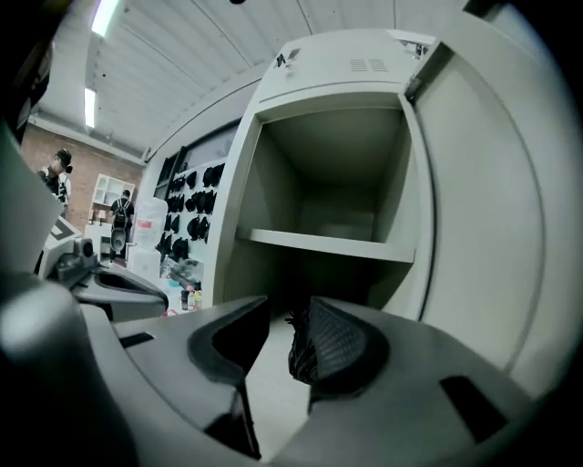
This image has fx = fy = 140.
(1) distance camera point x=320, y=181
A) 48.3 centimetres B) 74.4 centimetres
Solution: A
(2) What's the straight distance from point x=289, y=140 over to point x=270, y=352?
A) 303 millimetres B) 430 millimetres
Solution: B
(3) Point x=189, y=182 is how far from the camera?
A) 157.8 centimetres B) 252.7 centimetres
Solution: A
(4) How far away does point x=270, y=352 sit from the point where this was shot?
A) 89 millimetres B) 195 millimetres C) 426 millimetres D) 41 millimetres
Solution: B
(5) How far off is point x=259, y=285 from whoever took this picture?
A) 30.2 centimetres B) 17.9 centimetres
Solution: A
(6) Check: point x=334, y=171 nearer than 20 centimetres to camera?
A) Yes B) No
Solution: B
